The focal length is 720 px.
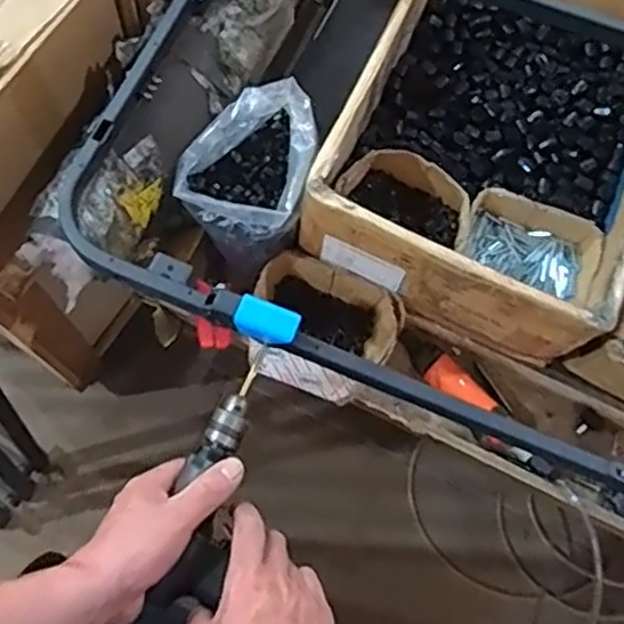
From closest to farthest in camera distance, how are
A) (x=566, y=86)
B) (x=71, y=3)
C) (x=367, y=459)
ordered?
(x=71, y=3)
(x=566, y=86)
(x=367, y=459)

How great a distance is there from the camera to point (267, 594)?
556mm

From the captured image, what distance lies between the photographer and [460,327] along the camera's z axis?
0.89m

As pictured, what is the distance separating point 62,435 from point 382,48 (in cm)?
104.7

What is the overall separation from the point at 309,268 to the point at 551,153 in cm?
35.2

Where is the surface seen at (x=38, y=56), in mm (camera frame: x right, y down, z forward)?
(-284, -266, 713)

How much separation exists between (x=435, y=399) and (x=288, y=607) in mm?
209

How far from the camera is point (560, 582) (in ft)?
4.68

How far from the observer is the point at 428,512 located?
4.966 feet

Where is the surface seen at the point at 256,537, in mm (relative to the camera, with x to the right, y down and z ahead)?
(-43, 167, 583)

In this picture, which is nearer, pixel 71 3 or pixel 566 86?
pixel 71 3

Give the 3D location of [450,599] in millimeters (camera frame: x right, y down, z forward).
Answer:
(257, 524, 1456)

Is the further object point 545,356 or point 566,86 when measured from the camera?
point 566,86

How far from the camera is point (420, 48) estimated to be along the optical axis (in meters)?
0.96

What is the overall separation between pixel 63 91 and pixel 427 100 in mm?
471

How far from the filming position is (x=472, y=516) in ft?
4.96

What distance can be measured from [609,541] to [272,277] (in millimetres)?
1025

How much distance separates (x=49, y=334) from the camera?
129.7cm

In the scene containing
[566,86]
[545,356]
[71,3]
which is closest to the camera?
[71,3]

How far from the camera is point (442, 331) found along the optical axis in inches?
36.56

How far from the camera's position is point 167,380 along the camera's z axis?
1.52 metres

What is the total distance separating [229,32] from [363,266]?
0.31m
